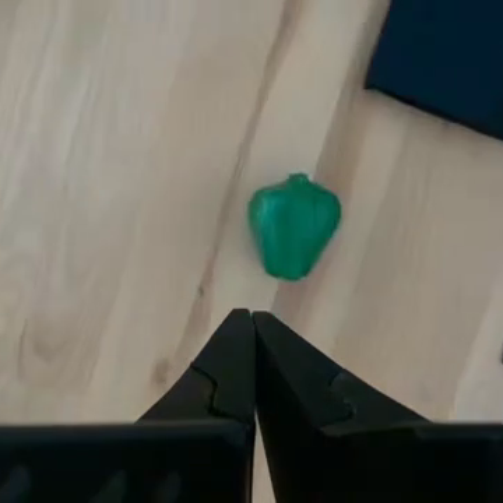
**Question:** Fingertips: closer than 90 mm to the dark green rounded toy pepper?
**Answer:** no

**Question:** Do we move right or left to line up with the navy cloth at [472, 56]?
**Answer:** right

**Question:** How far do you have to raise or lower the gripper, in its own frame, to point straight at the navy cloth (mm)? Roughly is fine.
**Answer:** 75 mm up

